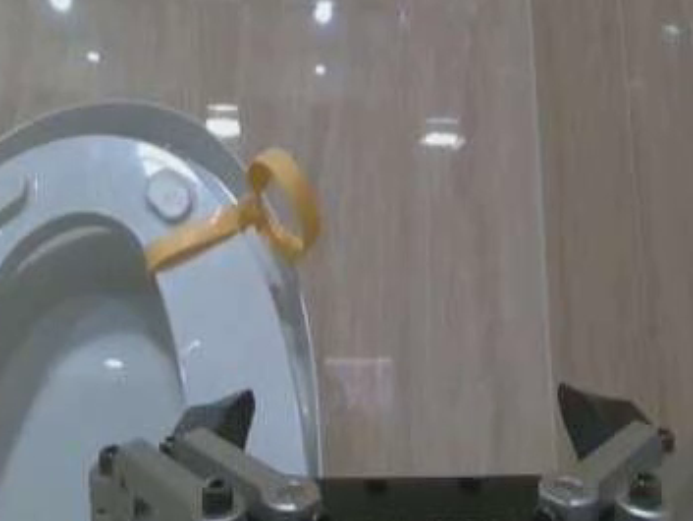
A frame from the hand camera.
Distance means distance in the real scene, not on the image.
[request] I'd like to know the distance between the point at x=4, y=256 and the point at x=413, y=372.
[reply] 46 cm.
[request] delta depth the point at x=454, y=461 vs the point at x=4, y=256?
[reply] 27 cm.
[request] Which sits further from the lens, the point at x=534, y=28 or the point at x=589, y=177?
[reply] The point at x=534, y=28.
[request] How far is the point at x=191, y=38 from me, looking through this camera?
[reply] 86 cm.
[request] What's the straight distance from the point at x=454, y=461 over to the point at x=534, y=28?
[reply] 46 cm.
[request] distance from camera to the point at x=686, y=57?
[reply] 50 cm.
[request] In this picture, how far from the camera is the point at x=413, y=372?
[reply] 79 cm.
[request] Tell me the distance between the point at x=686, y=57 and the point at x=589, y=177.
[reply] 19 cm.
